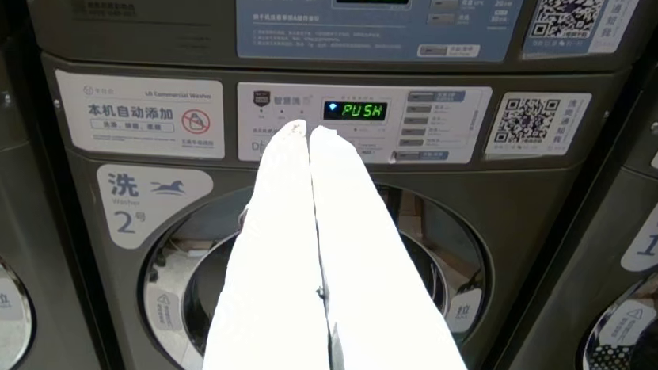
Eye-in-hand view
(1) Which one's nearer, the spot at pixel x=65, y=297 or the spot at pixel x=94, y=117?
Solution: spot at pixel x=94, y=117
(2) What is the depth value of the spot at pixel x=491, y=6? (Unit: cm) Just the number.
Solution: 52.6
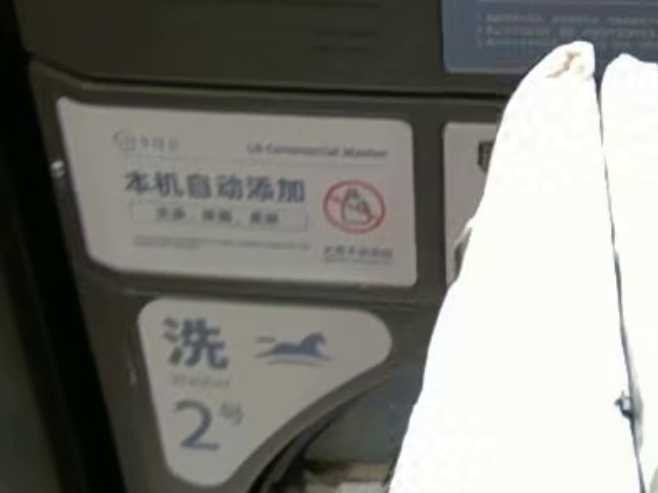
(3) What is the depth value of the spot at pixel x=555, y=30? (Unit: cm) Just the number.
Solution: 50.4
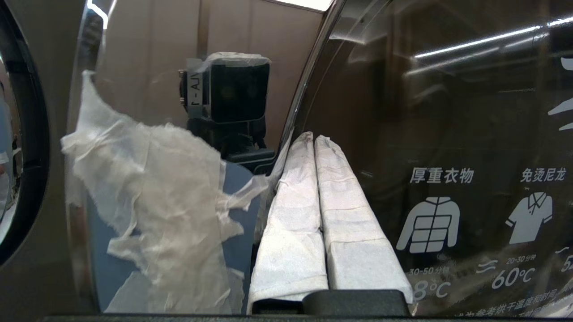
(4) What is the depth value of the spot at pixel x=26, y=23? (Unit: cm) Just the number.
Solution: 30.5
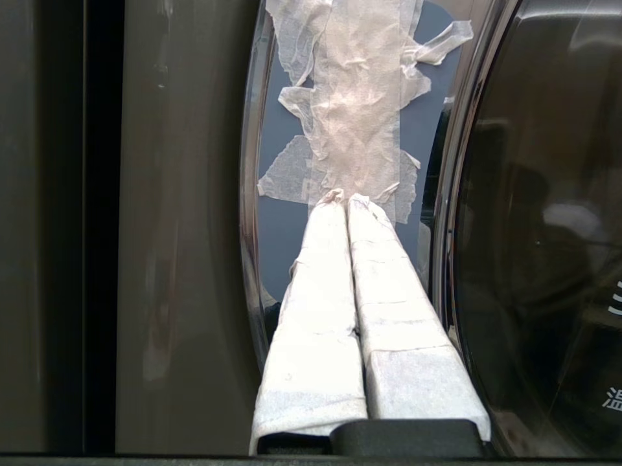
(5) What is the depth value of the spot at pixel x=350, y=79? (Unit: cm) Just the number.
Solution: 17.7
